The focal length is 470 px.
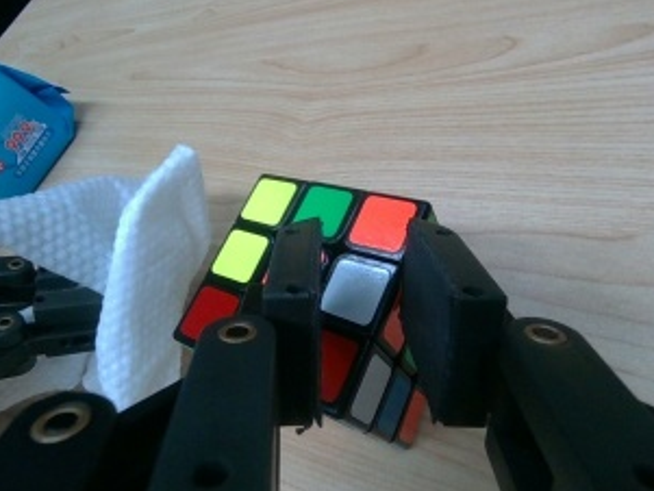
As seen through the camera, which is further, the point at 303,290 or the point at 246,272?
the point at 246,272

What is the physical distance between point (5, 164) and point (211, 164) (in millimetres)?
141

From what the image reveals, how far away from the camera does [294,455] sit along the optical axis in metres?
0.156

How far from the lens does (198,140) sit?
26.2 cm

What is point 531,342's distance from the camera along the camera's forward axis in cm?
6.9

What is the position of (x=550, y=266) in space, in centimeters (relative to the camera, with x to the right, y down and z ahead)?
(7.3, 0.7, 15.5)

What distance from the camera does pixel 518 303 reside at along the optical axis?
15.3cm

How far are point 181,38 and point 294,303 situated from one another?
0.317m

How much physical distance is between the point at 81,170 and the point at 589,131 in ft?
0.918

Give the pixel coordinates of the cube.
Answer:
(324, 211)

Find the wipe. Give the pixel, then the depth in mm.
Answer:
(151, 261), 146 mm

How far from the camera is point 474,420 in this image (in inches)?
3.13

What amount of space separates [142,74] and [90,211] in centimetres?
21.0

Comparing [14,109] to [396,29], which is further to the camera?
[14,109]

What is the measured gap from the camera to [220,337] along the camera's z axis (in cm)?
6.9

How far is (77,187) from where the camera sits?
15.4 centimetres

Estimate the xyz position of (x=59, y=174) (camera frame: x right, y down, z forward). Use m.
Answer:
(-0.175, -0.046, 0.302)

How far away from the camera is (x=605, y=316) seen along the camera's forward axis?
0.142m

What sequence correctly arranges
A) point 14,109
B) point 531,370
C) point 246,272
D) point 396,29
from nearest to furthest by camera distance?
point 531,370
point 246,272
point 396,29
point 14,109
